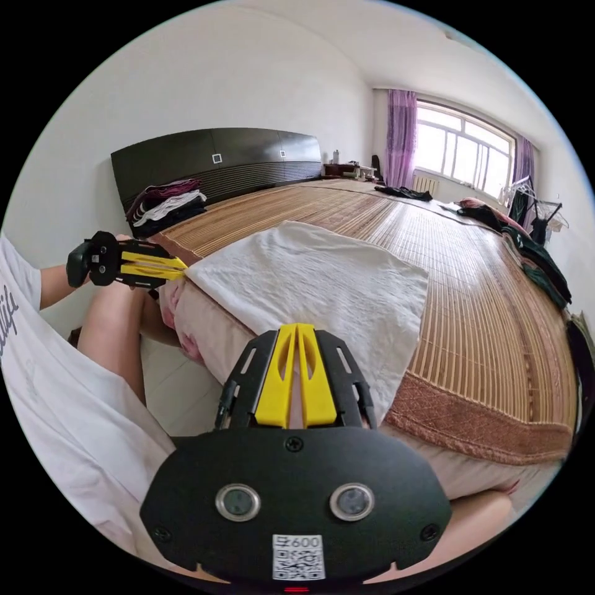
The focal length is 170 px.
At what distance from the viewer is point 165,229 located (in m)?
0.71

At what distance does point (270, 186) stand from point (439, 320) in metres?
2.07

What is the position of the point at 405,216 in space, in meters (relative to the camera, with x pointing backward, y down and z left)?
(-0.690, -0.439, -0.544)

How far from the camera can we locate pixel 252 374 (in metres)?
0.08

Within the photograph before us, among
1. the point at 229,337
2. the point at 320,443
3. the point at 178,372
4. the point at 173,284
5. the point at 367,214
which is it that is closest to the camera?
the point at 320,443

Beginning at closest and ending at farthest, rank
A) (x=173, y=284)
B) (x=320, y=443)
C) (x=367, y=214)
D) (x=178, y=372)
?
(x=320, y=443)
(x=173, y=284)
(x=367, y=214)
(x=178, y=372)

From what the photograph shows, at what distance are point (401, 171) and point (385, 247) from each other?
486.4 cm

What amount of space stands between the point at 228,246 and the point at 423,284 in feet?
1.56

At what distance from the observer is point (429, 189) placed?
2.98 m

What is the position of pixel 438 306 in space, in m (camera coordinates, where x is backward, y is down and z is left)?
(-0.276, 0.000, -0.285)

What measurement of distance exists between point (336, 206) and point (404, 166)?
14.791 feet

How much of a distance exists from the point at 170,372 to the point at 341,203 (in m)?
1.44

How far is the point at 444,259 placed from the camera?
1.341 feet

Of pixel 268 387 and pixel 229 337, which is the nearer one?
pixel 268 387

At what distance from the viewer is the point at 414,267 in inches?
13.45

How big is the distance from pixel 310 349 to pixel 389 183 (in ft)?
17.56

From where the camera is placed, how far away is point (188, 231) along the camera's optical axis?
2.091 feet

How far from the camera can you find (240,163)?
4.364 ft

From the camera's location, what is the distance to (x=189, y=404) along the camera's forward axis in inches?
31.01

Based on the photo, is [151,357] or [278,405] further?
[151,357]

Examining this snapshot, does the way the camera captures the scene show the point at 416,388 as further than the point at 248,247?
No

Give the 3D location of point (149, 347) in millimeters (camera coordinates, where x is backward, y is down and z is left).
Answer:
(-1052, 316, 1116)

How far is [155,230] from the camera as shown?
0.70m
